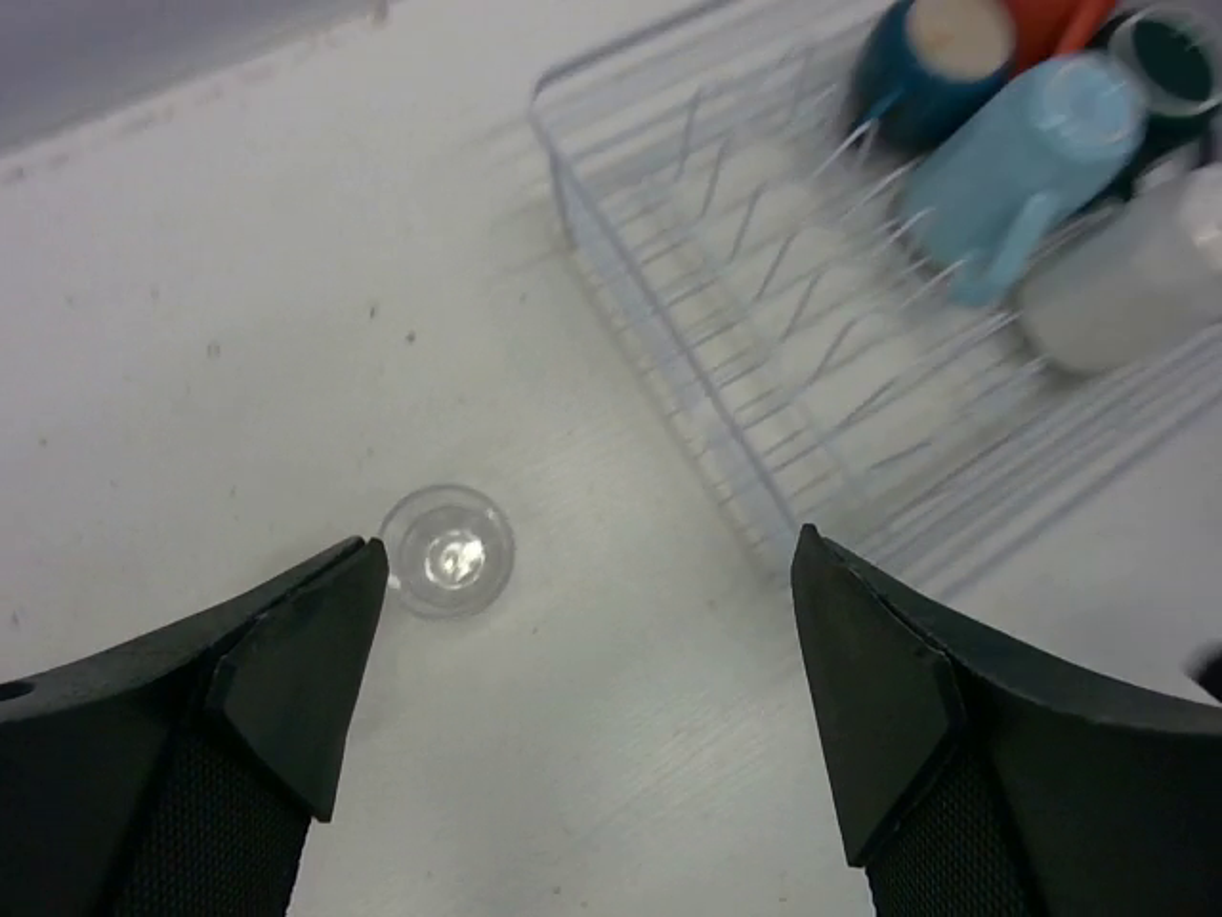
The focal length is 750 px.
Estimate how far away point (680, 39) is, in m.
0.491
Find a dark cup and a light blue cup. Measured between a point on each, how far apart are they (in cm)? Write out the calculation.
Dark cup: at (1165, 46), depth ≈ 41.2 cm
Light blue cup: at (1058, 132), depth ≈ 35.8 cm
Offset across the image ≈ 11.6 cm
Depth offset = 41.2 − 35.8 = 5.4 cm
Straight-line distance = √(offset across the image² + depth offset²) = √(11.6² + 5.4²) = 12.8 cm
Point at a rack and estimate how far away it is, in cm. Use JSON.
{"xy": [888, 415], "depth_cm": 46.1}
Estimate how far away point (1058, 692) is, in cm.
7.4
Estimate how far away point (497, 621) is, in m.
0.408
